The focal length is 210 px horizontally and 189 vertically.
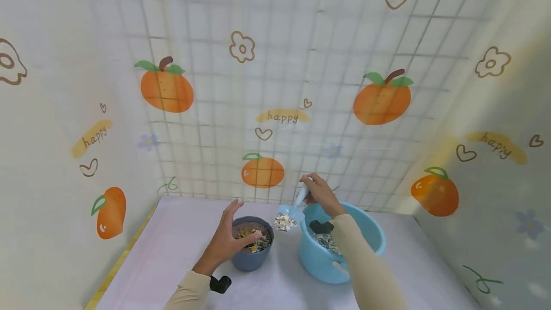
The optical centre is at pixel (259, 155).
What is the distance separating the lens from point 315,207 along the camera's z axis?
0.641 metres

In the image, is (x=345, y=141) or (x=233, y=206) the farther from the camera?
(x=345, y=141)

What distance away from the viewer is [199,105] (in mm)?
637

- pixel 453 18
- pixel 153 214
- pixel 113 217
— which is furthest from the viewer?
pixel 153 214

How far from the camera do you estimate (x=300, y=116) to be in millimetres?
635

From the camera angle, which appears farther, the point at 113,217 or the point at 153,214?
the point at 153,214

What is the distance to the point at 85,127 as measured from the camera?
1.938 ft

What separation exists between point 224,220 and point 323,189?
10.40 inches

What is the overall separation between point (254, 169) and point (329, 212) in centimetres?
33.1

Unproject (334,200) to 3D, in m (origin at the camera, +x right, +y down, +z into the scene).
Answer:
(0.181, 0.121, 0.517)

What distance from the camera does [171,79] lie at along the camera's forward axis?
0.607 m

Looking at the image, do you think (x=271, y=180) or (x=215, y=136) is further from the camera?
(x=271, y=180)

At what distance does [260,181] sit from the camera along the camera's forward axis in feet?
2.647

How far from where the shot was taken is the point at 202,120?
2.198 ft

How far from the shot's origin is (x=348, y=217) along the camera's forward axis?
47.5cm

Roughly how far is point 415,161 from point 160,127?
853 mm

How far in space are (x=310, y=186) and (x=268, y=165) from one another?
217mm

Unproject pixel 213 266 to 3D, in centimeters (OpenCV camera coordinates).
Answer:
(-9.7, 26.1, 45.4)

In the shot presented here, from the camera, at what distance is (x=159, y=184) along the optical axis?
83.6cm

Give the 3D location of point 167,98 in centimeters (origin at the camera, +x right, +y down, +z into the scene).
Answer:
(-27.5, -19.0, 63.8)

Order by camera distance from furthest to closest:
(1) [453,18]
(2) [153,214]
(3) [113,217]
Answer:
(2) [153,214] > (3) [113,217] > (1) [453,18]

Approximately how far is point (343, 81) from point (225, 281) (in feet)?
2.018

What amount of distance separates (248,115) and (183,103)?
19.7 centimetres
